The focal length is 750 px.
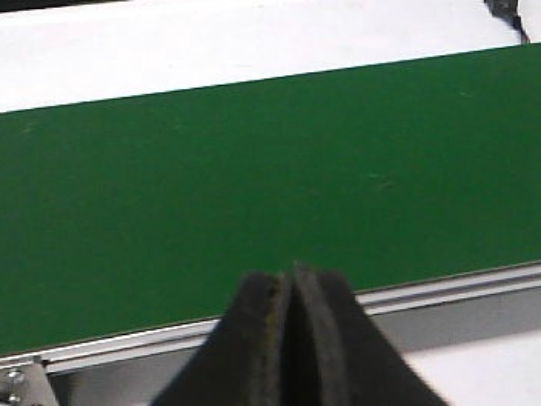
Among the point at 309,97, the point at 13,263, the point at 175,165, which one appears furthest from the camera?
the point at 309,97

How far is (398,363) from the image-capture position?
0.294 feet

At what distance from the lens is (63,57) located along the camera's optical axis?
549mm

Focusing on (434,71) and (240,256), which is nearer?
(240,256)

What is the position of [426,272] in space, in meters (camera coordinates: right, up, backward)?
(0.074, -0.033, -0.358)

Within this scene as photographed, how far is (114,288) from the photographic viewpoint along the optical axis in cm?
35.5

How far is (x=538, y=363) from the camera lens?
407mm

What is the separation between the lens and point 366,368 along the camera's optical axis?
0.087m

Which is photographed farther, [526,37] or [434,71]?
[526,37]

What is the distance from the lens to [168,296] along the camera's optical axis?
1.156ft

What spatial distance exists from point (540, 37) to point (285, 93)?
246 millimetres

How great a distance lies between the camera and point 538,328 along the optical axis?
0.419 m

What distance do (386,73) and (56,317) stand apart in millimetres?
228

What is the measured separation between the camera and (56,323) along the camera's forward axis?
0.344 m

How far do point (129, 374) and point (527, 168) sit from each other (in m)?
0.234

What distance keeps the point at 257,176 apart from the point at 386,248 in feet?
0.256

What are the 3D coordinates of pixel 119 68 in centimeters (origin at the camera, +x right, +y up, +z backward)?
(-10.9, 9.7, -54.2)

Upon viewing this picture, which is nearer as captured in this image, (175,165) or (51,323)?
(51,323)

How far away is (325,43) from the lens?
560mm

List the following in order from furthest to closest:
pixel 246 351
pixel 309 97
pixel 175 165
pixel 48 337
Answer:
pixel 309 97 → pixel 175 165 → pixel 48 337 → pixel 246 351

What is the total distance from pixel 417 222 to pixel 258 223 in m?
0.079

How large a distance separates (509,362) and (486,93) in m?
0.149

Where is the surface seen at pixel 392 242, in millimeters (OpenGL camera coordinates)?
(60, -19, -369)
